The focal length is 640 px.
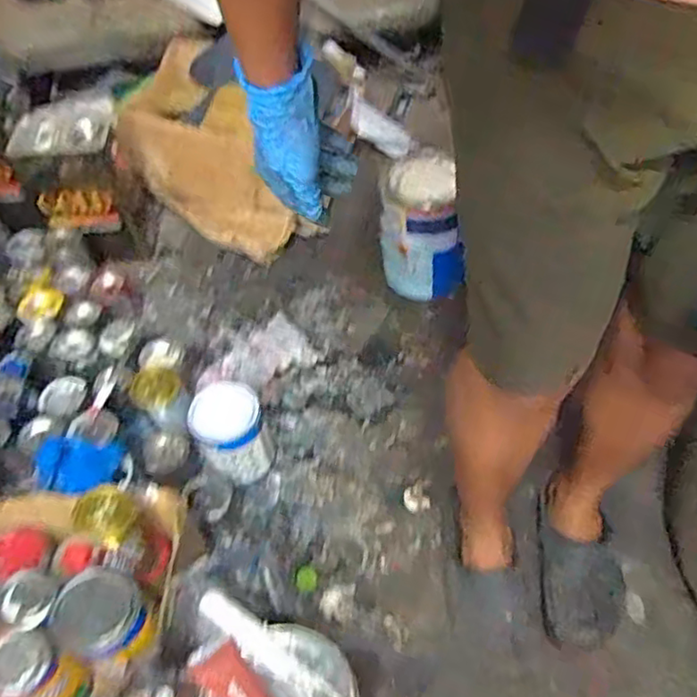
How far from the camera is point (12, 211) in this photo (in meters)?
1.34

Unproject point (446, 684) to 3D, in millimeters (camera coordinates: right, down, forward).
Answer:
(129, 443, 777)

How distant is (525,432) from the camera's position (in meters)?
0.58

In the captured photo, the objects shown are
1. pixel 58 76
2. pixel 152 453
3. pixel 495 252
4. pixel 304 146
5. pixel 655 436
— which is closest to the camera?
pixel 495 252

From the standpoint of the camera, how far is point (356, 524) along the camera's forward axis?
0.95m

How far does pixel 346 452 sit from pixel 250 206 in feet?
1.91

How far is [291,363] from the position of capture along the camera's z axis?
115.2 cm

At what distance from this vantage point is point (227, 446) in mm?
929

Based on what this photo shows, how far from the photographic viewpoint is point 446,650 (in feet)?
2.64

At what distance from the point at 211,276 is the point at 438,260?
46.1cm

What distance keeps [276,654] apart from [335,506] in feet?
1.19

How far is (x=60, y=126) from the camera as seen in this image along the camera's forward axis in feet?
4.15

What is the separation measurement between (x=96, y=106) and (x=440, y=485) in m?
1.23

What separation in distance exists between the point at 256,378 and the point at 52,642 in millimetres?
521

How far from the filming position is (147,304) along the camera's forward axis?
1270 mm

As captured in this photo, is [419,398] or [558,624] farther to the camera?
[419,398]

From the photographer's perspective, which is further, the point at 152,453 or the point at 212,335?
the point at 212,335

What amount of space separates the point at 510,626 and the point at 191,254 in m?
0.96

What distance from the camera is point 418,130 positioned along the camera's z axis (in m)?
1.67

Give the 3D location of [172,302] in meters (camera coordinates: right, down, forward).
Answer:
(-0.331, -0.077, 1.284)

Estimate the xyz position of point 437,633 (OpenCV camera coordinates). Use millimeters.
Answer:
(122, 391, 822)

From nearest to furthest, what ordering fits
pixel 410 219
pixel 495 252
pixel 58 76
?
pixel 495 252
pixel 410 219
pixel 58 76

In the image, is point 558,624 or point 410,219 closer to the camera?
point 558,624
